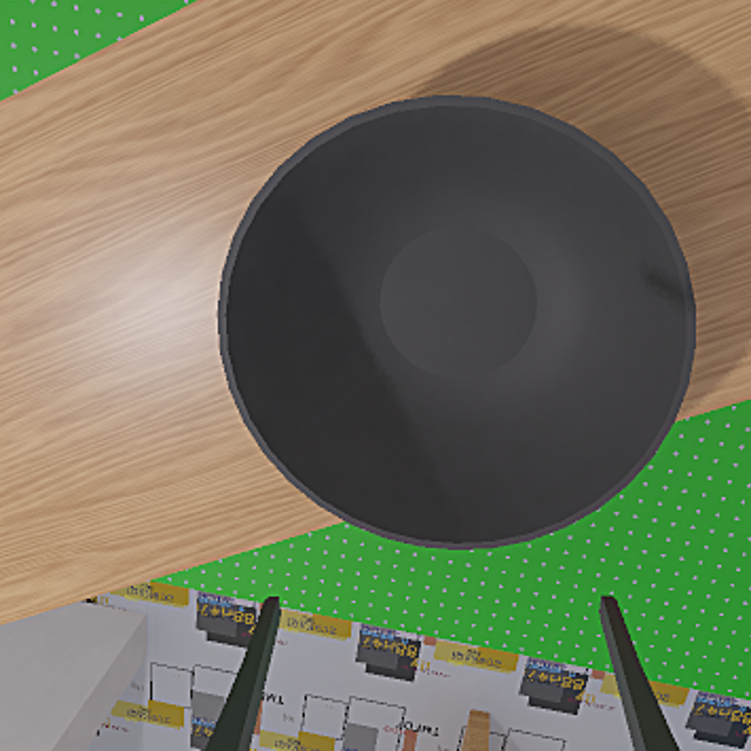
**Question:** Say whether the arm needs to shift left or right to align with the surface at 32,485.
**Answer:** Left

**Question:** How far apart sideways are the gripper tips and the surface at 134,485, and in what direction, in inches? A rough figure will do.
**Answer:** 6 in left

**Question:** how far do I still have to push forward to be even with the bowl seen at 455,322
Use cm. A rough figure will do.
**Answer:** Approximately 15 cm

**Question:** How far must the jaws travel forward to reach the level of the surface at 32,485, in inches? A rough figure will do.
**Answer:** Approximately 6 in

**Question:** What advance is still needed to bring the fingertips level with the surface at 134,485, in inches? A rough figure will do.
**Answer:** Approximately 6 in

